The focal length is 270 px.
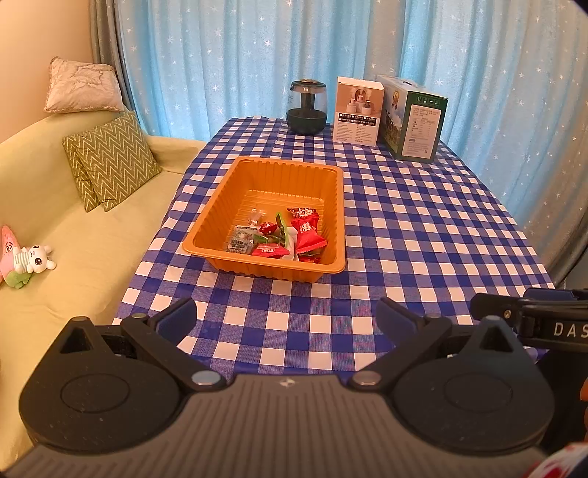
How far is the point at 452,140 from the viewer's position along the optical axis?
3.039 ft

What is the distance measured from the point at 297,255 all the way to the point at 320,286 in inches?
2.40

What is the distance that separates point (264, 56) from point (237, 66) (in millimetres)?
142

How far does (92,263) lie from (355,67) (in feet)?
4.094

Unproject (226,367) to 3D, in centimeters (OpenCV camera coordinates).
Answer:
(-7.0, 15.7, 28.7)

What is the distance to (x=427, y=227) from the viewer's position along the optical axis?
499mm

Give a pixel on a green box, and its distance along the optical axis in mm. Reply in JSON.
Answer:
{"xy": [413, 120], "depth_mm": 627}

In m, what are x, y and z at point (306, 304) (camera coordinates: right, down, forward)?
(0.027, 0.098, 0.366)

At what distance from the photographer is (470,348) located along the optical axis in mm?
62

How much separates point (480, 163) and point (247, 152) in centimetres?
94.3

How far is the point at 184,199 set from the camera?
532 millimetres

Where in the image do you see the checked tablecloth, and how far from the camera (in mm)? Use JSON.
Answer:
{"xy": [423, 239], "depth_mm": 471}

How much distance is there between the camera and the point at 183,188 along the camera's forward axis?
563mm

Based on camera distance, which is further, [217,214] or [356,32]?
[356,32]

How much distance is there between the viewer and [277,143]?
0.746 metres

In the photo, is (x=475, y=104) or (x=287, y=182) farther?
(x=475, y=104)

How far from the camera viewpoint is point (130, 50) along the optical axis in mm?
1018

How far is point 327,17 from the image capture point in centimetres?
76.7

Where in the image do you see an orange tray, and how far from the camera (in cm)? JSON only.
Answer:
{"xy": [206, 221], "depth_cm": 39.9}

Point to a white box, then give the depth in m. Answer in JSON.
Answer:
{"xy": [358, 110], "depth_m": 0.709}

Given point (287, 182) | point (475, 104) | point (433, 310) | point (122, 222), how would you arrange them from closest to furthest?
point (433, 310) → point (287, 182) → point (475, 104) → point (122, 222)

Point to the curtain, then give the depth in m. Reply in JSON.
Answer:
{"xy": [331, 55], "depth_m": 0.885}

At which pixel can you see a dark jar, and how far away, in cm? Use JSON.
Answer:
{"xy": [307, 107], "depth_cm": 76.8}
